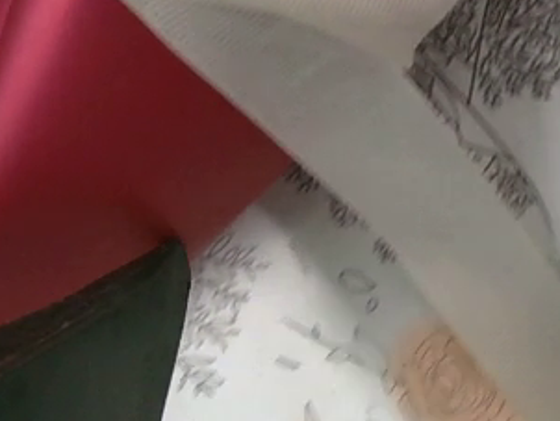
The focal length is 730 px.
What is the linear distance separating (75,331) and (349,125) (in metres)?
0.061

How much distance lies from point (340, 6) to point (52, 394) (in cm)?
6.6

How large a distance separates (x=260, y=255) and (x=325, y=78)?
6.5 cm

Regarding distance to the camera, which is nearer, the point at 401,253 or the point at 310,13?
the point at 310,13

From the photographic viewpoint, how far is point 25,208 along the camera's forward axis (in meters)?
0.135

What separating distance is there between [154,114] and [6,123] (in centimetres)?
2.3

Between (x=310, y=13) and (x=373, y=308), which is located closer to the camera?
(x=310, y=13)

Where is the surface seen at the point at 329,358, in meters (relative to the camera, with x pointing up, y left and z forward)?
(-0.035, -0.012, 0.177)

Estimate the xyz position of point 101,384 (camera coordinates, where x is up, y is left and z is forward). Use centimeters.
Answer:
(-2.5, 2.6, 11.3)

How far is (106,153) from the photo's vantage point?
0.131 m

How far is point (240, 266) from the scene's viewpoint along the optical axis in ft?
0.603

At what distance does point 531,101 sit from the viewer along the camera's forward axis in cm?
14.8

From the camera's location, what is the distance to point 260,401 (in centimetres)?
18.7

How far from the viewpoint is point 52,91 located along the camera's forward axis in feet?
0.395

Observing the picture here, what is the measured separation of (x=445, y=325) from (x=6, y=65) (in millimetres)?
103

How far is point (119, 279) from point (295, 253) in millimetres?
56

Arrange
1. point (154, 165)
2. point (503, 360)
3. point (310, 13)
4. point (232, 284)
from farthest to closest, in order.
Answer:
1. point (232, 284)
2. point (503, 360)
3. point (154, 165)
4. point (310, 13)

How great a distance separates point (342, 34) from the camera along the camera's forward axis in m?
0.114

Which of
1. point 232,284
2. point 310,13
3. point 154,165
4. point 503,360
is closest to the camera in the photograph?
point 310,13

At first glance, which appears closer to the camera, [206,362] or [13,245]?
[13,245]

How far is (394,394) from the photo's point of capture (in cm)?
17.1

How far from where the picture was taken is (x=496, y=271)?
6.10 inches

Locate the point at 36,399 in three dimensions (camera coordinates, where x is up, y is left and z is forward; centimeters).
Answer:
(-2.3, 2.9, 9.5)
